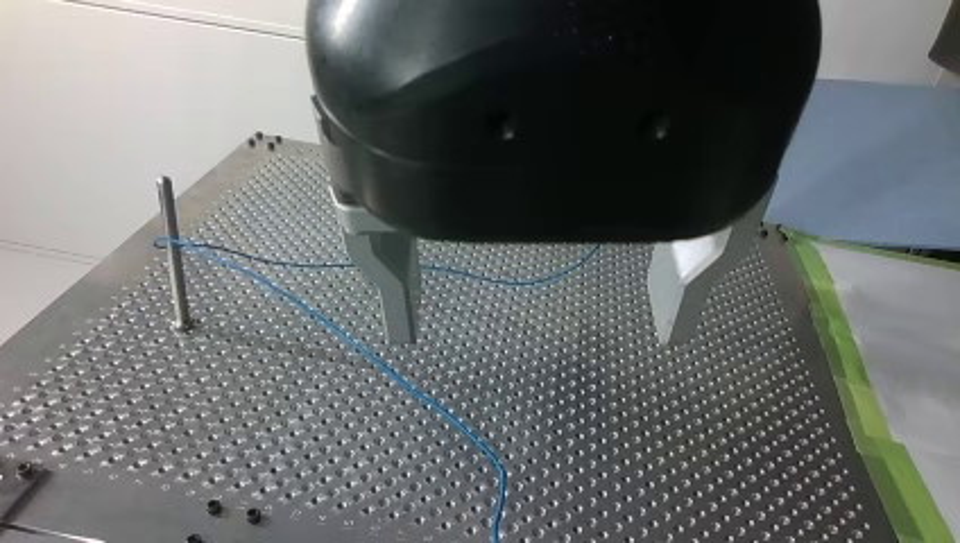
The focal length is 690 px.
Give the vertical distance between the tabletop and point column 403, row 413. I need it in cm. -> 0.0 centimetres
